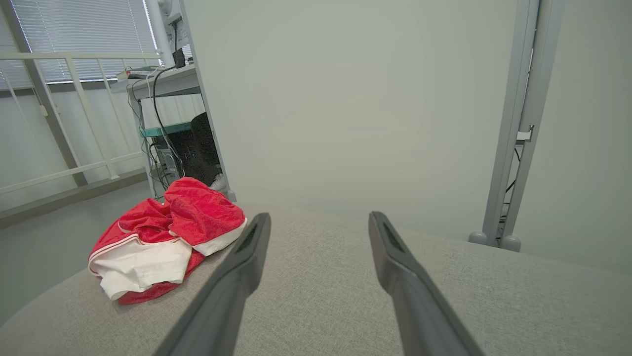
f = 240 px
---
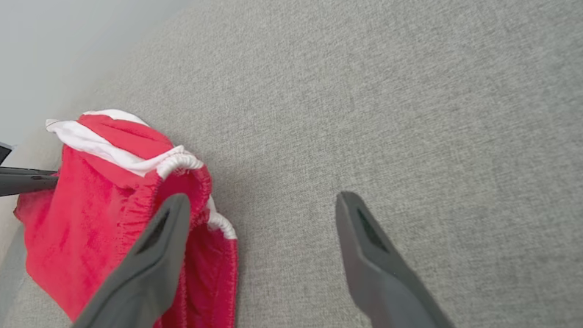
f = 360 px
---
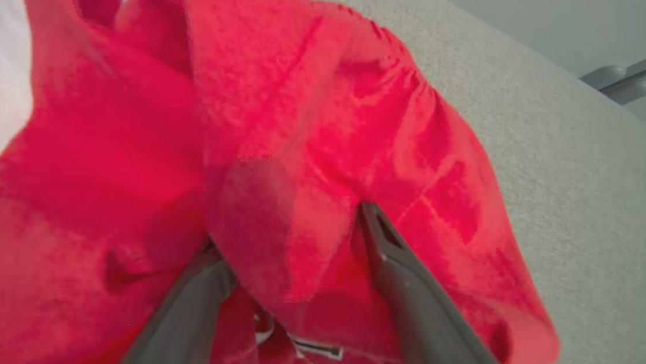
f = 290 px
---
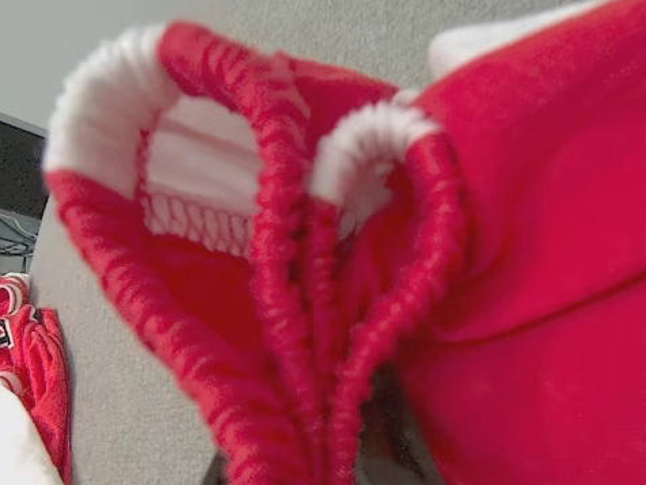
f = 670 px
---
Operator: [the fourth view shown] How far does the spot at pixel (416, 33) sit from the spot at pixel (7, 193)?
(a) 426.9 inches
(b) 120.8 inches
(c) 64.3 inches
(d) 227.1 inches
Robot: c
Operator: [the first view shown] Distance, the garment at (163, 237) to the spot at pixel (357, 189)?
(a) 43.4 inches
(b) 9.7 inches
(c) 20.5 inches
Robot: c
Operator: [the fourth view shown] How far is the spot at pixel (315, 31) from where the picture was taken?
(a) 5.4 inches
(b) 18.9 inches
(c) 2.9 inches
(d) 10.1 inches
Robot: d
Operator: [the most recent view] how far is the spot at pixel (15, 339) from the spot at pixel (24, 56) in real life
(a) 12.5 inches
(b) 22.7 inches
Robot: b
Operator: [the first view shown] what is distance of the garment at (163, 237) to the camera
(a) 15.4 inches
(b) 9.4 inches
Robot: a
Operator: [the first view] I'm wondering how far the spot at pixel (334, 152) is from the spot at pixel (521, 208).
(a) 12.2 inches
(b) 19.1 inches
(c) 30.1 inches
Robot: b
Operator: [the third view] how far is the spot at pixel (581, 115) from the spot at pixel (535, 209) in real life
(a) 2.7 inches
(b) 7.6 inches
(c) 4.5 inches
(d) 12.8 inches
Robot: c
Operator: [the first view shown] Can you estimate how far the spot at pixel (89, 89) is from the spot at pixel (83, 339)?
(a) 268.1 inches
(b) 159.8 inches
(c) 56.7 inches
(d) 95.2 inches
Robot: d
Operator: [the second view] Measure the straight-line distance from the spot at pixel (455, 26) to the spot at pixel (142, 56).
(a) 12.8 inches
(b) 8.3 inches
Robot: a
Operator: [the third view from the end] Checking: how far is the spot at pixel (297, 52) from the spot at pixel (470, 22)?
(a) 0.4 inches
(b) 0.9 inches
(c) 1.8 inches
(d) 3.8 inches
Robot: d
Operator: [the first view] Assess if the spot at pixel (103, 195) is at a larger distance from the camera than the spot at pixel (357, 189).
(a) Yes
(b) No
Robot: a
